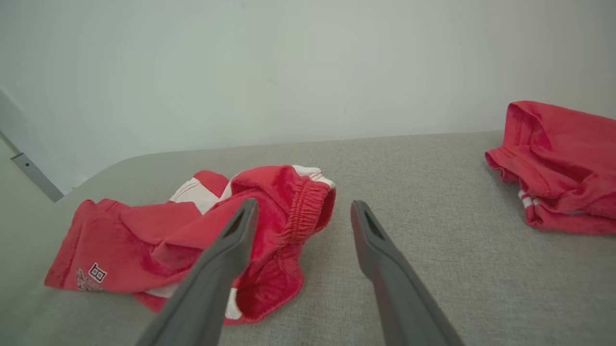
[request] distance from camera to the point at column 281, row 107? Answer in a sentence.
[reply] I'd estimate 23.2 in.
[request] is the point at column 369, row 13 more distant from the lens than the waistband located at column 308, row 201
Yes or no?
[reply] Yes.
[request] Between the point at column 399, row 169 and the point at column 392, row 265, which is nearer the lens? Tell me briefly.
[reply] Looks like the point at column 392, row 265.
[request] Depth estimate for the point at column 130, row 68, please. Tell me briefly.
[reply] 24.5 in.
